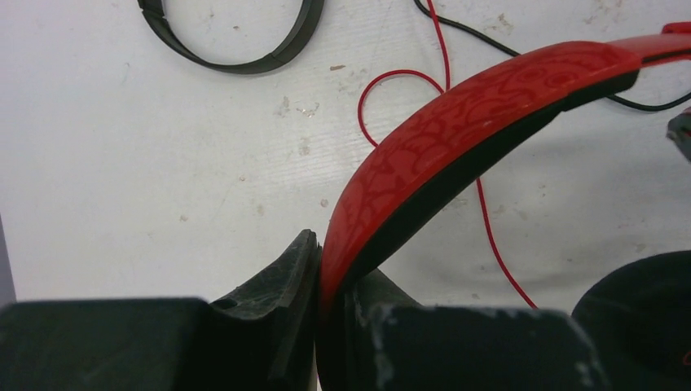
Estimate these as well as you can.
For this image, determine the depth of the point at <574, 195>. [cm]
25.0
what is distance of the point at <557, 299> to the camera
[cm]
25.7
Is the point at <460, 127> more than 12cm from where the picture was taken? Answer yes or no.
no
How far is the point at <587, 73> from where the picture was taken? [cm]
7.0
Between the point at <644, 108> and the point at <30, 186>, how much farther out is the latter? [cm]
13.0
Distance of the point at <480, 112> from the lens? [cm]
7.8
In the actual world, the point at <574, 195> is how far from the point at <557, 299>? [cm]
7.7
